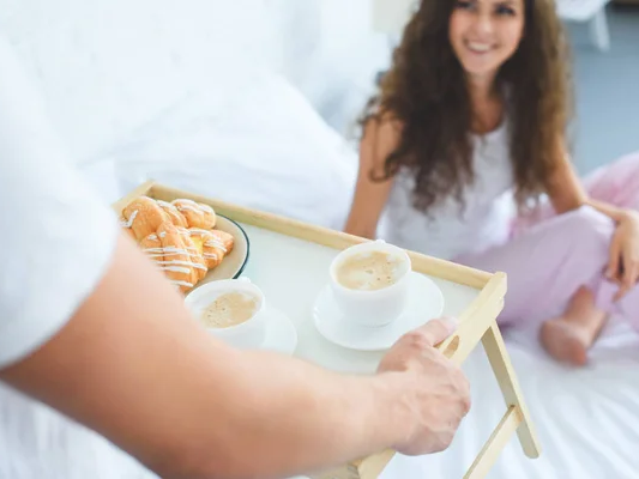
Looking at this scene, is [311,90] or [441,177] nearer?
[441,177]

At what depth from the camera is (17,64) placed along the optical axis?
0.42 meters

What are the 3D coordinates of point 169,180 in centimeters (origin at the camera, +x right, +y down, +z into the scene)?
(-28, -11, 135)

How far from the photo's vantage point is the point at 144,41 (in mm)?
1420

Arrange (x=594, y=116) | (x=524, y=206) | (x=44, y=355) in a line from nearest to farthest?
1. (x=44, y=355)
2. (x=524, y=206)
3. (x=594, y=116)

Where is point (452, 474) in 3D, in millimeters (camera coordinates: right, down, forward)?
(205, 363, 1126)

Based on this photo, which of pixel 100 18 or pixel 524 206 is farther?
pixel 524 206

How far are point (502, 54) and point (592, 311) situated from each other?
535 mm

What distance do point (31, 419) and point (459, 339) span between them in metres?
0.46

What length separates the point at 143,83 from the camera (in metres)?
1.45

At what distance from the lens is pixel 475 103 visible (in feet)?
4.92

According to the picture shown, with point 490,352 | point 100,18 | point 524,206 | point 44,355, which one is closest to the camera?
point 44,355

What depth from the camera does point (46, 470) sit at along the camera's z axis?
63 cm

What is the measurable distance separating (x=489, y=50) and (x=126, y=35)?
2.23 feet

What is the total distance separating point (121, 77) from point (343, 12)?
0.90 m

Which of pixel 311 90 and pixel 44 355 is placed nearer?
pixel 44 355

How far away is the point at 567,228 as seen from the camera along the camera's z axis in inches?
56.2

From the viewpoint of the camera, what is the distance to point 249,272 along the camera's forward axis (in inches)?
40.0

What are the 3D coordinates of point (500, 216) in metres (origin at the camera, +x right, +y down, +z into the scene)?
(0.40, -0.05, 1.60)

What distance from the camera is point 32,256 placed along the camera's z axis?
388mm

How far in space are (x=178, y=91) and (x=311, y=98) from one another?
0.53 m

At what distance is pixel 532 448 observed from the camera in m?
1.12

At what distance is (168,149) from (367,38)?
1.06 meters
